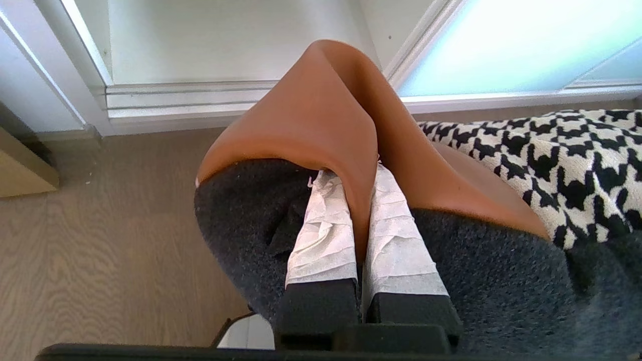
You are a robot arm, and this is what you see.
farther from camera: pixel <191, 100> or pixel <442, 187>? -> pixel <191, 100>
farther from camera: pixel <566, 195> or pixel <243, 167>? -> pixel <566, 195>
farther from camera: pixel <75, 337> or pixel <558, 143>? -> pixel <75, 337>
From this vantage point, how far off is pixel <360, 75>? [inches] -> 6.1
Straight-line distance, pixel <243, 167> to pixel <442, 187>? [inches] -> 3.4
